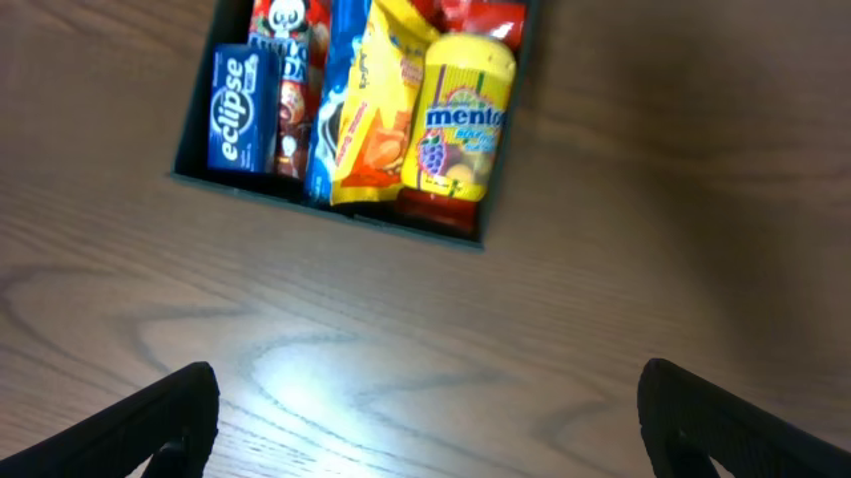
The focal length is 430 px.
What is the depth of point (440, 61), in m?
0.248
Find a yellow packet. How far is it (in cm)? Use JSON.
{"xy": [386, 73], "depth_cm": 24.4}
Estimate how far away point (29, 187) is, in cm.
34.3
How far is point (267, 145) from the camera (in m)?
0.276
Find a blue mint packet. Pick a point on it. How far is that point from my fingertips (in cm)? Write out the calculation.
Where the fingertips would meet: pixel (420, 395), depth ≈ 9.5 cm
Blue mint packet: pixel (246, 65), depth ≈ 26.3 cm
Ahead = object depth - fingertip depth = 26.3 - 9.5 = 16.8 cm
Right of the fingertips ≈ -10.7 cm
Down from the fingertips ≈ -14.0 cm
Distance = √(ahead² + right² + down²) = √(16.8² + (-10.7)² + (-14.0)²) = 24.3 cm
